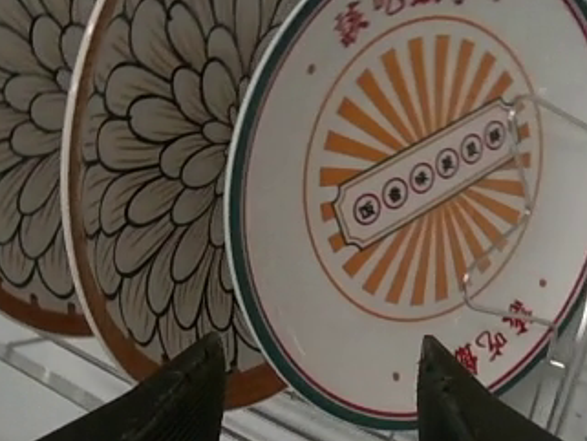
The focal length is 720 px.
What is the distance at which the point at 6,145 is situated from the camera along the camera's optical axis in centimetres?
30.3

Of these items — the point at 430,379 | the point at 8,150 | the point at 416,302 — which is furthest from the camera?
the point at 8,150

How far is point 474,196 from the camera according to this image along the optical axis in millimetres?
277

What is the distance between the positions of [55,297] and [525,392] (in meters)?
0.22

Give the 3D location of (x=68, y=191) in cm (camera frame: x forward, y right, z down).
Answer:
(19.6, -5.9, -0.7)

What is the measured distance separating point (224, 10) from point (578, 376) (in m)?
0.22

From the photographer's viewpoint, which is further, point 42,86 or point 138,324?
point 42,86

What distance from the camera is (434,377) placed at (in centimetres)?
12.2

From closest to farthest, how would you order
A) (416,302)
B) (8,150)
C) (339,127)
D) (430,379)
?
(430,379) → (339,127) → (416,302) → (8,150)

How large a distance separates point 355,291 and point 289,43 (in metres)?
0.09

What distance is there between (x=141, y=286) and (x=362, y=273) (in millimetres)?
79

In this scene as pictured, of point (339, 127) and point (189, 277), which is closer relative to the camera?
point (339, 127)

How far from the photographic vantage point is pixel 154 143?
9.99 inches

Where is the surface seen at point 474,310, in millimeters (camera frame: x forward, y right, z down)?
(289, 75, 37)

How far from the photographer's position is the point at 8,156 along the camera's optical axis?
305mm

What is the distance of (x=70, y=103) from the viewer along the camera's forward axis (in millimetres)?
192

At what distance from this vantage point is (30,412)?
518 millimetres

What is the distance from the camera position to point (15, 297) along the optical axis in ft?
0.97

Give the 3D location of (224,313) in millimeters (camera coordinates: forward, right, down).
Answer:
(299, -28, 39)

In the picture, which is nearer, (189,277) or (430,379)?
(430,379)

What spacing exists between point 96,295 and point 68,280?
11.7 cm

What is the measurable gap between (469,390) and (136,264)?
17.1 centimetres

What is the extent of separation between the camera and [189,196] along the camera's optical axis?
0.27m
